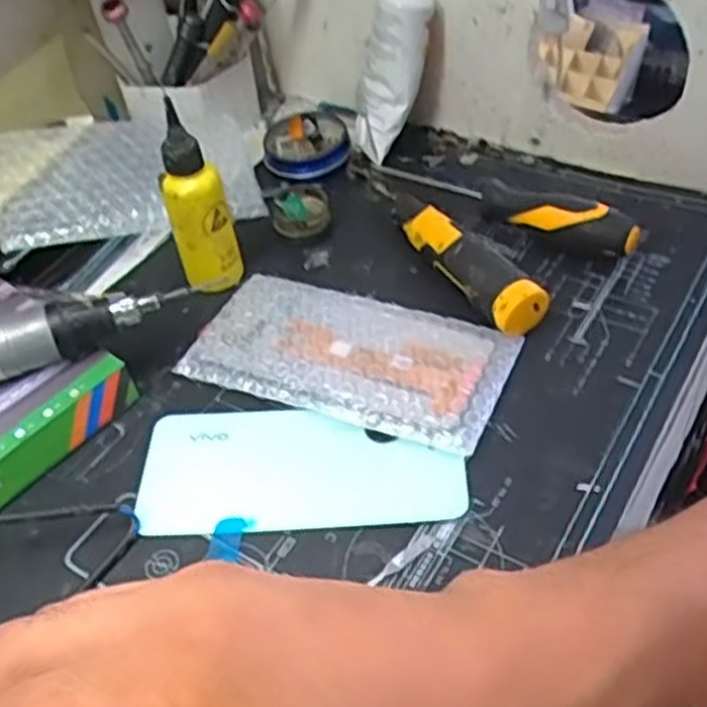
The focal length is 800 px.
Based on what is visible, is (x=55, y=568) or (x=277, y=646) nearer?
(x=277, y=646)

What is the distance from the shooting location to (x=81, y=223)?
0.497 meters

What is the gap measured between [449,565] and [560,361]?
13.7 cm

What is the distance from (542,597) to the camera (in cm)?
22.7

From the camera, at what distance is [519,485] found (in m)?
0.381

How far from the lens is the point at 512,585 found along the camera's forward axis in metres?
0.234

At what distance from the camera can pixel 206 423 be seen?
0.421 metres

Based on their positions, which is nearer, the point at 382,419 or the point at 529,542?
the point at 529,542

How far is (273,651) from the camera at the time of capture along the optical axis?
6.86 inches

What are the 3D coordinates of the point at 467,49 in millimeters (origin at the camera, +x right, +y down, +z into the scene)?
(76, -202, 532)

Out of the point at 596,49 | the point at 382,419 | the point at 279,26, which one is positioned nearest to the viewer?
the point at 382,419

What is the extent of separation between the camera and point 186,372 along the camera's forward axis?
0.440m

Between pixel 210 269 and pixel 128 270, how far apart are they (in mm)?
74

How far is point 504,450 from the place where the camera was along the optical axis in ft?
1.297

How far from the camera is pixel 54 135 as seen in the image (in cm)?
51.9

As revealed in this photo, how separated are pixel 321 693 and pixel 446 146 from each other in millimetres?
463

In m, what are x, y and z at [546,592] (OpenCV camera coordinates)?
(0.056, 0.069, 0.230)

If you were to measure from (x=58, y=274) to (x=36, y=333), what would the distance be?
0.417 feet

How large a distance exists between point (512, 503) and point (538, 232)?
0.192 metres

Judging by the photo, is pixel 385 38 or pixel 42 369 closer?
pixel 42 369

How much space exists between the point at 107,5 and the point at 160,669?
18.50 inches

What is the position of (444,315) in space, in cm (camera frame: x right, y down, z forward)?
(5.2, -2.2, 45.4)

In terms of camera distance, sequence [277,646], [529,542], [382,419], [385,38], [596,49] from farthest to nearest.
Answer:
[596,49]
[385,38]
[382,419]
[529,542]
[277,646]
